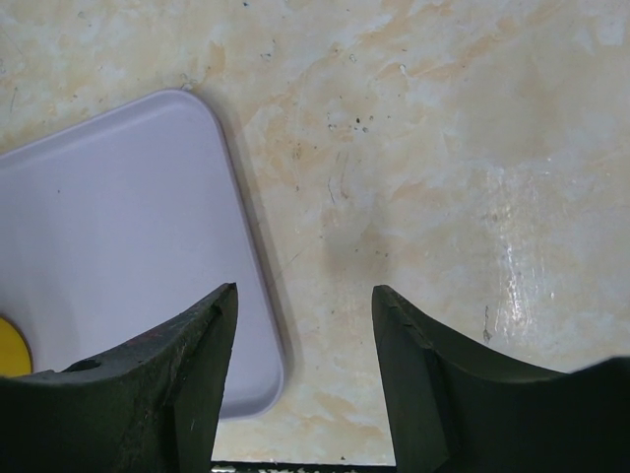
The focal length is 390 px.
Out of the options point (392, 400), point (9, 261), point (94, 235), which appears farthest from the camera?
point (9, 261)

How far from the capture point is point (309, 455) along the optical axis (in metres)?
0.262

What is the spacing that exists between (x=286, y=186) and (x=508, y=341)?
0.161 m

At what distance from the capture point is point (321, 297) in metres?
0.247

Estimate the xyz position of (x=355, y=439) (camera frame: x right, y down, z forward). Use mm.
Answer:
(27, 131, 253)

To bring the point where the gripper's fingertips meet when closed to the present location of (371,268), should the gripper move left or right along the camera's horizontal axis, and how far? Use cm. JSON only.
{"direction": "right", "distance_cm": 3.9}

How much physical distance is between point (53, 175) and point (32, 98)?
0.059 m

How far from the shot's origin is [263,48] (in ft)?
0.778

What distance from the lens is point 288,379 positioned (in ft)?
0.851

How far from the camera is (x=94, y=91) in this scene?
0.881 feet

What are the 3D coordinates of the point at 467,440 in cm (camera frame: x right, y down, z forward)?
(2.6, 3.4, 6.4)

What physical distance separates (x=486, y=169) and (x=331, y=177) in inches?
3.51

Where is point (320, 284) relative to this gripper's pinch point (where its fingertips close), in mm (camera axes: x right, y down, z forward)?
(7, 8, 97)

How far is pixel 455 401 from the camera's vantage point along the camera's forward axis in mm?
67

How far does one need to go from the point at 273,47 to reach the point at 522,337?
22.8 centimetres

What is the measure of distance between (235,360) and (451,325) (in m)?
0.144

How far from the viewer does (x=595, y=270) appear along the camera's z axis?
8.20 inches

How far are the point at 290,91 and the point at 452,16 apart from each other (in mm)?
99

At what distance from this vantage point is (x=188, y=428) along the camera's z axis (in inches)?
3.50

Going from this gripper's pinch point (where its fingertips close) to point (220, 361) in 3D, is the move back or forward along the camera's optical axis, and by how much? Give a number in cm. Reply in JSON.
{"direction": "back", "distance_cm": 2.8}

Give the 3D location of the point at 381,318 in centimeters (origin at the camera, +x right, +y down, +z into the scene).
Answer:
(2.2, 2.6, 12.8)

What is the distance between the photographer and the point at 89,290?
0.287 meters

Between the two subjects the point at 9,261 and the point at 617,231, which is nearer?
the point at 617,231

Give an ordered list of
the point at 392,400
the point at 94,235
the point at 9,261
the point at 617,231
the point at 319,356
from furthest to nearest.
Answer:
the point at 9,261 > the point at 94,235 > the point at 319,356 > the point at 617,231 > the point at 392,400

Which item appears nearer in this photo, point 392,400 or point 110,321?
point 392,400

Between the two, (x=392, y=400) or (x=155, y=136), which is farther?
(x=155, y=136)

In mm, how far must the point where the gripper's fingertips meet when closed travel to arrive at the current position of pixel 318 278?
97
